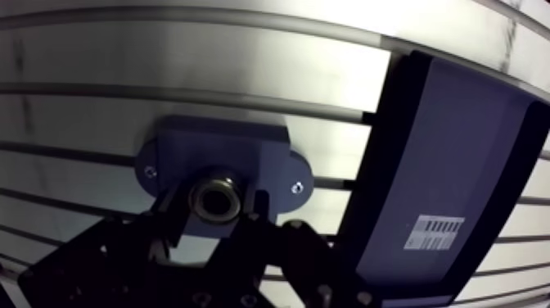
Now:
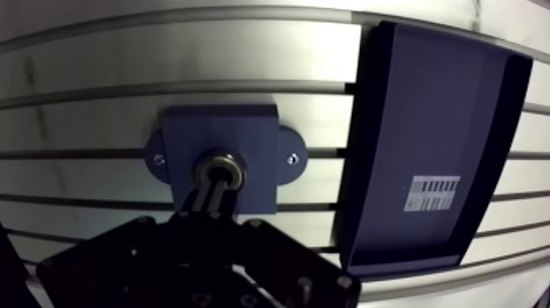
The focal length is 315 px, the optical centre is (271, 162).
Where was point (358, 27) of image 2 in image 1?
[387, 53]
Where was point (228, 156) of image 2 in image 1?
[228, 181]
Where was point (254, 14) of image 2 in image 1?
[274, 23]
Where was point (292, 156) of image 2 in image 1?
[297, 184]
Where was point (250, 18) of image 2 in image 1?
[267, 27]
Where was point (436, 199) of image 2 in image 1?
[438, 239]
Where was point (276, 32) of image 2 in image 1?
[296, 47]
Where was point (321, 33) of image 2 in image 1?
[346, 54]
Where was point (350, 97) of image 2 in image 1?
[367, 128]
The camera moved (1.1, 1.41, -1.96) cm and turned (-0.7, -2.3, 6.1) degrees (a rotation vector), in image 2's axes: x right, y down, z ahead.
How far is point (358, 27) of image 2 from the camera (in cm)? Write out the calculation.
Same point in image 1: (387, 53)
Lens distortion: too large to triangulate
Depth: about 18.7 cm
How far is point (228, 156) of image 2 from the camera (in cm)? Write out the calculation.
Same point in image 1: (228, 181)
Lens distortion: small
With the camera's turn undone = (228, 181) rotated by (0.7, 2.3, -6.1) degrees = (243, 181)
Parallax in y = 181 - 156 = 25 px
Pixels from centre = 181 - 162 = 19 px
Depth = (focal length * move down - pixels from centre * move ahead) / parallax = (315 * 1.41 - 19 * (-1.96)) / 25 = (444.15 - (-37.24)) / 25 = 481.39 / 25 = 19.3 cm
